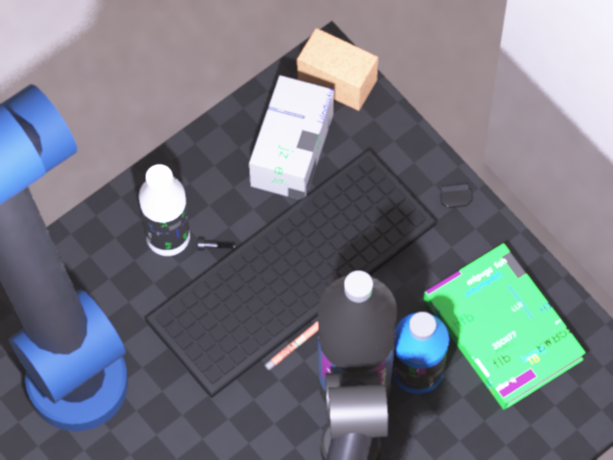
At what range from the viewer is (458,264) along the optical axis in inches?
110.27

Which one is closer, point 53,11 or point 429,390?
point 429,390

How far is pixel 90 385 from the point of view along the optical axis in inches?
104.82

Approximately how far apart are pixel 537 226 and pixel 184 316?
118.5 centimetres

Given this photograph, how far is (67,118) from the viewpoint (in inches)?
153.31

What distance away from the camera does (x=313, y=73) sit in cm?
286.0

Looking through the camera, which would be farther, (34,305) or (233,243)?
(233,243)

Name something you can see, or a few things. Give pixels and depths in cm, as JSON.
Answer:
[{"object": "box", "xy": [338, 68], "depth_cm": 284.0}]

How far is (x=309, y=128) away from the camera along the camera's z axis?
110.29 inches

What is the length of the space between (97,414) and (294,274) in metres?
0.30

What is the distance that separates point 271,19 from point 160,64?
0.695ft

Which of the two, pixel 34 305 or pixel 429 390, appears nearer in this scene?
pixel 34 305

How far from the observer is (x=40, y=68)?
3.93 m

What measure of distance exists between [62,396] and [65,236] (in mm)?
287

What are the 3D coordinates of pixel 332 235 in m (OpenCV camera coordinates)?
(0.033, 0.007, 2.800)

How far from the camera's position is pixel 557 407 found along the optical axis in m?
2.73

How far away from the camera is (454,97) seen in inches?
153.80

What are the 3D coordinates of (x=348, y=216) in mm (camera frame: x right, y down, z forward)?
(52, -17, 2810)
